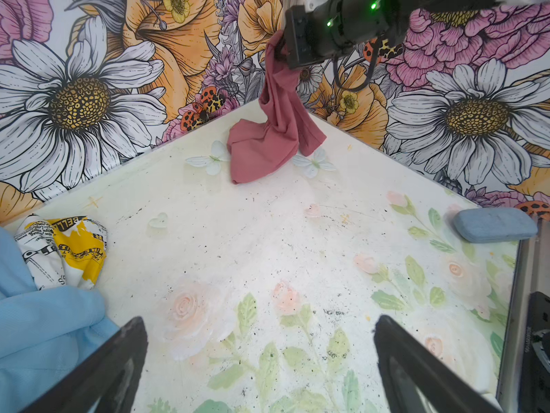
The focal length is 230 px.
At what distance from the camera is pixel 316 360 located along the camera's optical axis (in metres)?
0.326

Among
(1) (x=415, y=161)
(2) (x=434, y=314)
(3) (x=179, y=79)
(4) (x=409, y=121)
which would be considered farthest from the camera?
(1) (x=415, y=161)

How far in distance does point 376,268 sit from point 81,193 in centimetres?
56.8

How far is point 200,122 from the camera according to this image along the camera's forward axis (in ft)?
2.055

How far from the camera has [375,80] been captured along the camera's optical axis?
2.015 ft

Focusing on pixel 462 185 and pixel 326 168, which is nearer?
pixel 326 168

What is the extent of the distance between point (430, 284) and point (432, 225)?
0.132 metres

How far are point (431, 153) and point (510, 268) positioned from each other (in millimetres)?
288

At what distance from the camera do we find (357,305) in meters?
0.379

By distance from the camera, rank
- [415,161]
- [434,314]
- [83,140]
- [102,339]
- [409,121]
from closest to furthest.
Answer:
1. [102,339]
2. [434,314]
3. [83,140]
4. [409,121]
5. [415,161]

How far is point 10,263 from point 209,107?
501 mm

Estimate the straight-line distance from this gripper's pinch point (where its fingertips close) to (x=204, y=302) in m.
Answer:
0.285

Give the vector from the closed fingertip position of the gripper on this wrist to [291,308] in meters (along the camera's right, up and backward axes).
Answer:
(0.030, -0.097, -0.266)

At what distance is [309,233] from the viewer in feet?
1.460

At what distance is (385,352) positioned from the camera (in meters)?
0.092

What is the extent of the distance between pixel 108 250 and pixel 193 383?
9.32 inches

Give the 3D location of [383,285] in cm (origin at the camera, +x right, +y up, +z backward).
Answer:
(18.0, -12.4, -40.4)

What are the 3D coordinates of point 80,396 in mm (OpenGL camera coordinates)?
(-52, -47, -60)

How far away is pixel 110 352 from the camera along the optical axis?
73 mm

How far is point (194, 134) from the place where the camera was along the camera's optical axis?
22.57 inches

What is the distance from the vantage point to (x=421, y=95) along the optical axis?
0.569m

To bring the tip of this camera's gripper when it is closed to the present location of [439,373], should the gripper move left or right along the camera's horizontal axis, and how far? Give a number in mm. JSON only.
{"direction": "right", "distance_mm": 52}

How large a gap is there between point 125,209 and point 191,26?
37.7 cm

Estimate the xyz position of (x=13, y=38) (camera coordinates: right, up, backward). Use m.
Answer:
(-0.360, 0.215, -0.290)

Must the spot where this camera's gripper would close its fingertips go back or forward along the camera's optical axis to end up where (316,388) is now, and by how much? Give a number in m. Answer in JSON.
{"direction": "forward", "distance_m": 0.212}

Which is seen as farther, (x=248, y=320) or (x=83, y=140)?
(x=83, y=140)
